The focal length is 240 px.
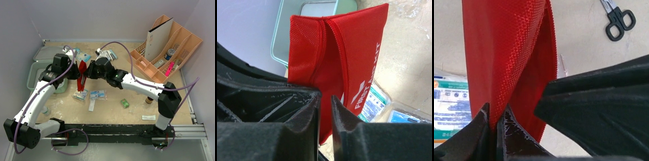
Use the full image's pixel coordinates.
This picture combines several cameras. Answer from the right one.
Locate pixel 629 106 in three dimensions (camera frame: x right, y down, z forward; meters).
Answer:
(0.038, 0.011, 0.112)

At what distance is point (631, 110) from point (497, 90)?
59 millimetres

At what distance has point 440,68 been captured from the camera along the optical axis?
12.31 inches

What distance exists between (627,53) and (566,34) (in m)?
0.124

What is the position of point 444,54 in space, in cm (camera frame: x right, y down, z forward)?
(-13.1, -3.5, 31.4)

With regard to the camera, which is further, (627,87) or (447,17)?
(447,17)

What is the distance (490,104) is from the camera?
0.363ft

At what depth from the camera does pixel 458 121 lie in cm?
32.1

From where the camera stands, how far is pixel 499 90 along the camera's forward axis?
0.342 feet

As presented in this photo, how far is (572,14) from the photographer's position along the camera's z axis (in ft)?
1.270

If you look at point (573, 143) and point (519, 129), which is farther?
point (573, 143)

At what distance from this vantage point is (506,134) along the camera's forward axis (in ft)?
0.322

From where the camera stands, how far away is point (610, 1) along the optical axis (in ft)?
1.345

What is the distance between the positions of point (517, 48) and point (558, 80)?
2.08 inches

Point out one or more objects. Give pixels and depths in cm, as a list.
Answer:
- red pouch (505, 13): 9.5 cm

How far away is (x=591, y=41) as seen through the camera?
0.405m

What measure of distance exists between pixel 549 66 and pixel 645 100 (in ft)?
0.207
